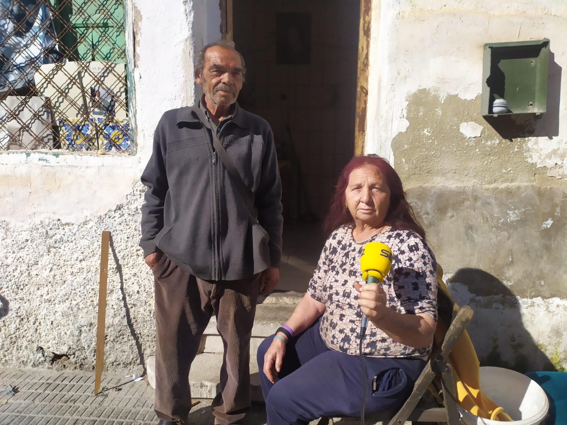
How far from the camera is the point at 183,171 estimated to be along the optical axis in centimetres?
215

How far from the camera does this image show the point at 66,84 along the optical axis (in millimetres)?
3166

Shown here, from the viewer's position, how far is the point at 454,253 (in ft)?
9.24

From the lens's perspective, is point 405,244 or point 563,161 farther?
point 563,161

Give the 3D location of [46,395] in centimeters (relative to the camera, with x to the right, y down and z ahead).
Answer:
(-148, 114, 286)

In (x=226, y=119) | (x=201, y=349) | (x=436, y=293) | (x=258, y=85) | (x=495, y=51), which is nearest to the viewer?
(x=436, y=293)

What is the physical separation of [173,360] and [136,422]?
0.62 metres

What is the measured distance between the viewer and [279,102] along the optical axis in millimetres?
6625

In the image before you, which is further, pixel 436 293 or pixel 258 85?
pixel 258 85

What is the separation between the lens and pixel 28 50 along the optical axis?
315 centimetres

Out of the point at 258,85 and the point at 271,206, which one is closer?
the point at 271,206

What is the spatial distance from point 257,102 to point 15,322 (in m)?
4.47

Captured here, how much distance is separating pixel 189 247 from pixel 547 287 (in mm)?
2170

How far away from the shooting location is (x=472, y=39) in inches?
103

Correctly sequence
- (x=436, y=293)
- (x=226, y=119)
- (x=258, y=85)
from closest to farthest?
(x=436, y=293), (x=226, y=119), (x=258, y=85)

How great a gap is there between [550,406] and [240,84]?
2.34 meters

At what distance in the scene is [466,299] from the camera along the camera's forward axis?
9.39 feet

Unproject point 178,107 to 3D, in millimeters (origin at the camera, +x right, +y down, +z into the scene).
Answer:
(-646, -649, 2824)

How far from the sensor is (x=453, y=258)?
111 inches

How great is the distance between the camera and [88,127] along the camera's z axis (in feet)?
10.3

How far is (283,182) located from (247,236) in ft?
13.5

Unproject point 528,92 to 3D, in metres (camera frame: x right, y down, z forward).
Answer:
(1.38, -0.68, 2.59)

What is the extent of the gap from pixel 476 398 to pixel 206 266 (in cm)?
130
